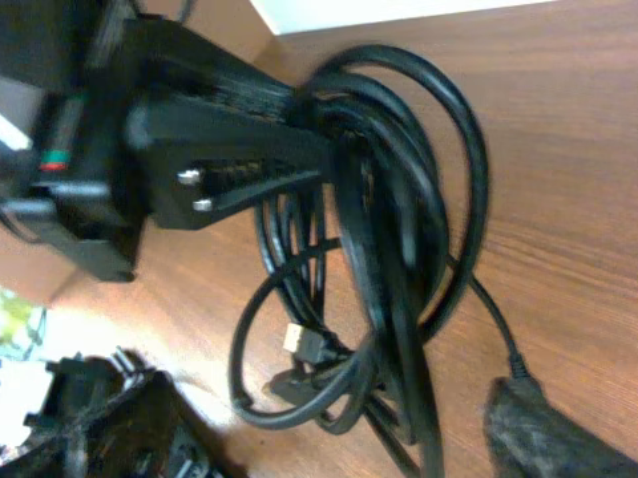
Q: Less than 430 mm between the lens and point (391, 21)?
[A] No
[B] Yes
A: [A]
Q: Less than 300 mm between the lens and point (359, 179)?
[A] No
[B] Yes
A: [B]
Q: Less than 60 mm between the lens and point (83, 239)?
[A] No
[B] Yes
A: [A]
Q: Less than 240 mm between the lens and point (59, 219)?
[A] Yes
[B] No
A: [A]
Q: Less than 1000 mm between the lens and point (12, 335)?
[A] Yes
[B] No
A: [B]
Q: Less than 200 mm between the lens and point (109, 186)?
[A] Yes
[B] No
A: [A]
